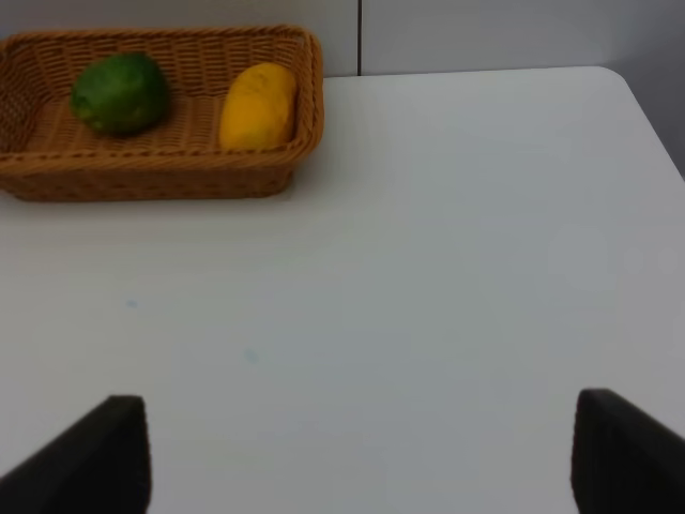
the tan basket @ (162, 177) left/right of gripper = Left.
fingertip plane to the tan basket = 38.9 centimeters.
